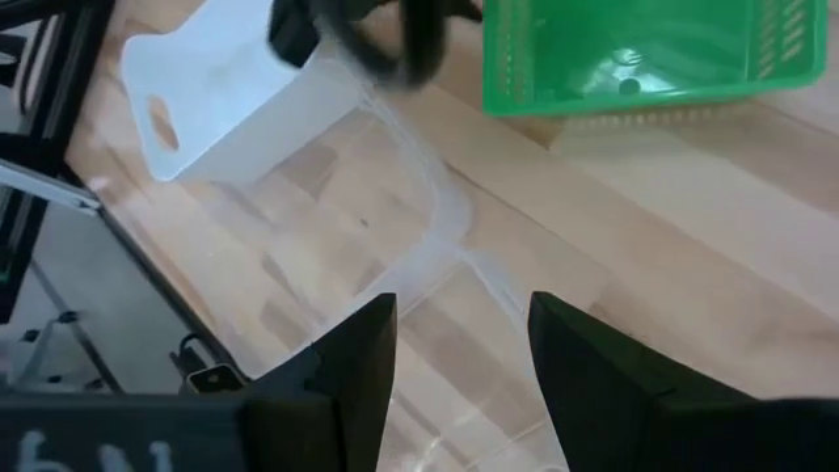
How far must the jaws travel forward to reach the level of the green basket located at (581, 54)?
Approx. 205 mm
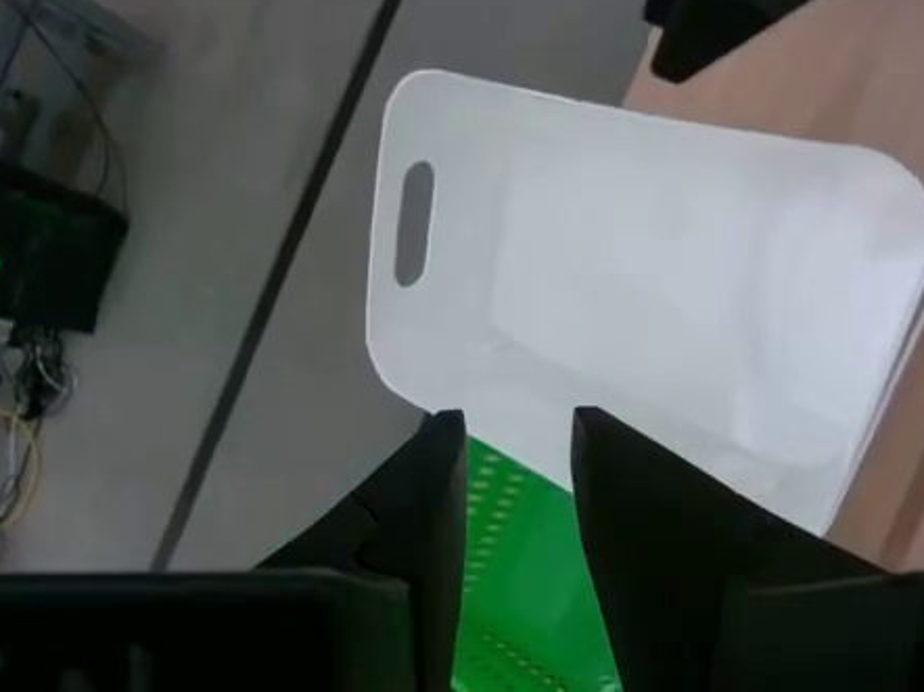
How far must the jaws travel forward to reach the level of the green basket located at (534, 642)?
Approx. 188 mm
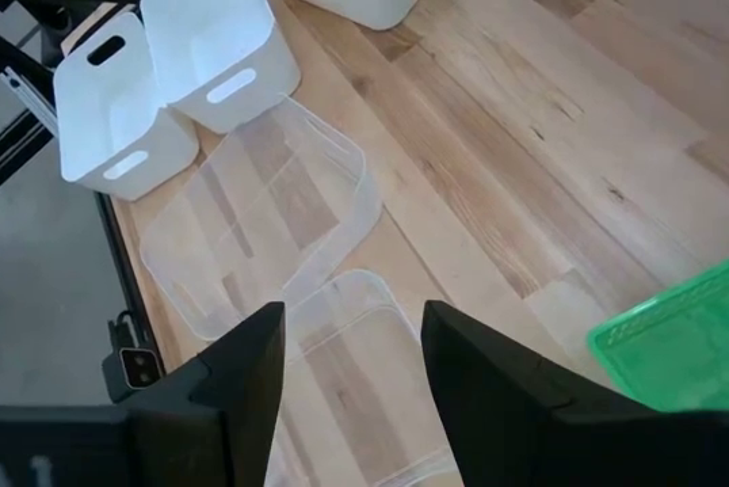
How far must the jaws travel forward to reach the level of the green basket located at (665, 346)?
Approx. 153 mm
